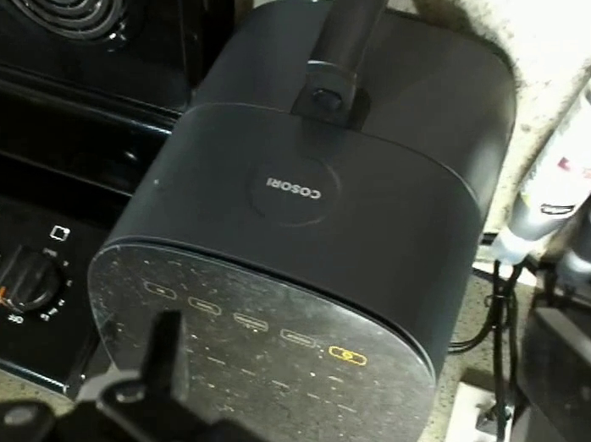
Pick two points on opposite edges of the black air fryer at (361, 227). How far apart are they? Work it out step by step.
True size ≈ 23.2 cm
Endpoints: (178, 124), (465, 286)
Size in the image = √((465 − 178)² + (286 − 124)²) = 330 px
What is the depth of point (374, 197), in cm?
39.0
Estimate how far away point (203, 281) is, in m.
0.379
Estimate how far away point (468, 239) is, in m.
0.423
